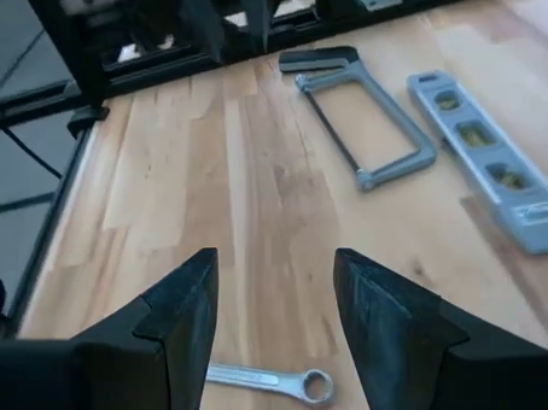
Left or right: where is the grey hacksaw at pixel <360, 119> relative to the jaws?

right

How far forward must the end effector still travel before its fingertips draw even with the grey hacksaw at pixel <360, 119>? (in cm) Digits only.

30.0

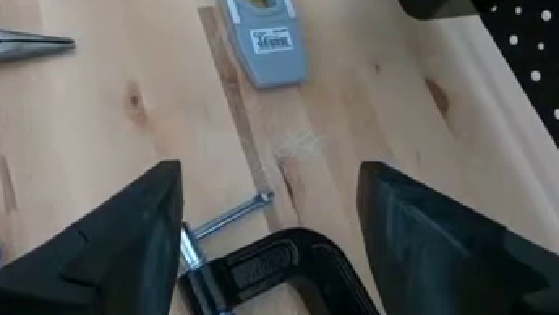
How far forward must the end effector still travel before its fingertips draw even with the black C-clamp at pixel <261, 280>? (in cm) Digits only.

10.0

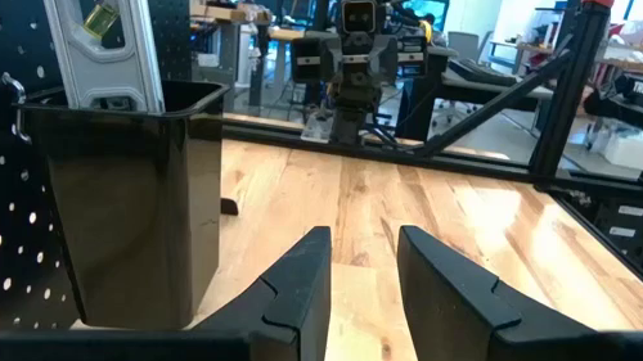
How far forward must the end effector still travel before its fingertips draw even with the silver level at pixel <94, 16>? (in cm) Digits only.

12.0

